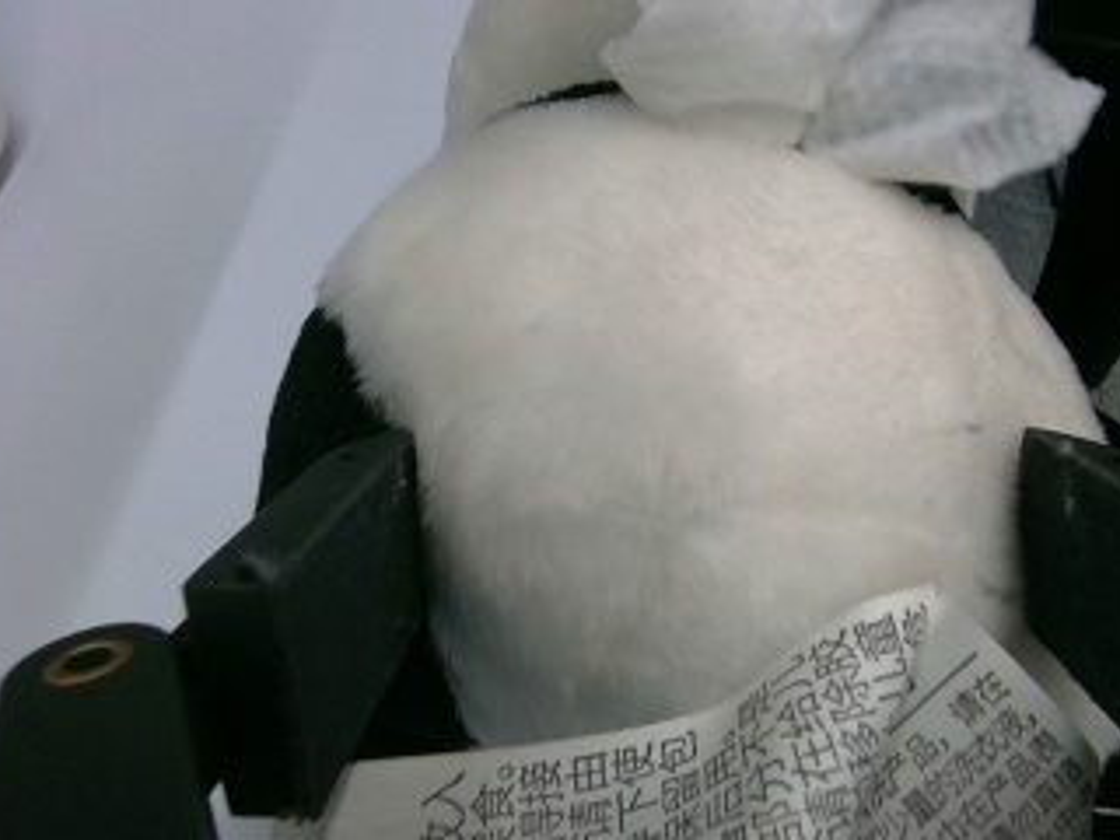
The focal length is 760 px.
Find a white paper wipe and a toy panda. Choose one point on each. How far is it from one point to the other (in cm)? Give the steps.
White paper wipe: at (894, 740), depth ≈ 7.7 cm
Toy panda: at (715, 362), depth ≈ 9.1 cm
Difference across the image ≈ 4.3 cm
Depth difference = 9.1 - 7.7 = 1.4 cm
Straight-line distance = √(difference across the image² + depth difference²) = √(4.3² + 1.4²) = 4.5 cm
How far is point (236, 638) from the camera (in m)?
0.063
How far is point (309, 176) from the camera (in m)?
0.265
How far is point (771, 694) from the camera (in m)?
0.077
